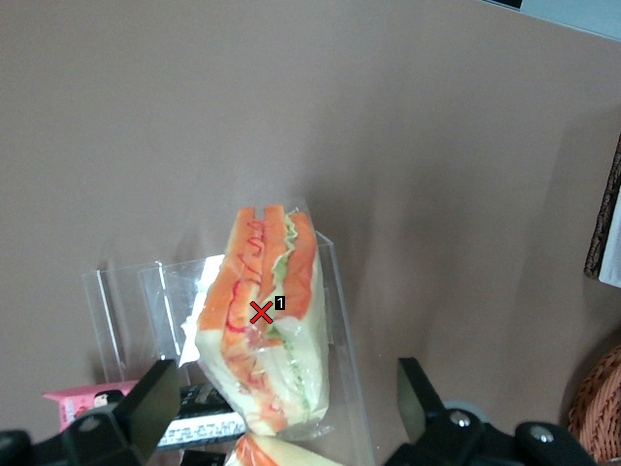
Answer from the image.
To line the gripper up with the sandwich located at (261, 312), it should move 0.5 inches to the left and 0.7 inches up.
